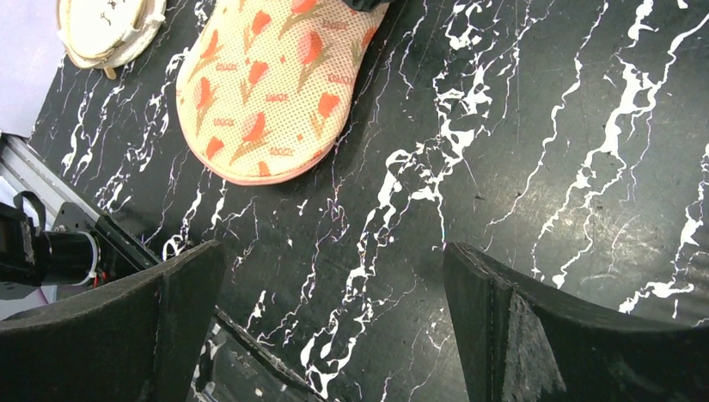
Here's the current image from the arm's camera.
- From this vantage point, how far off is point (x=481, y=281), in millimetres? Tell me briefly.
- The distance between the lens and point (x=481, y=281) is 108 mm.
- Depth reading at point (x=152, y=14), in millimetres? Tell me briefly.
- In camera coordinates, point (x=152, y=14) has a depth of 454 mm.
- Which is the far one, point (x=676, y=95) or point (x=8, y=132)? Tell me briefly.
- Of point (x=676, y=95) and point (x=8, y=132), the one sitting further away is point (x=8, y=132).
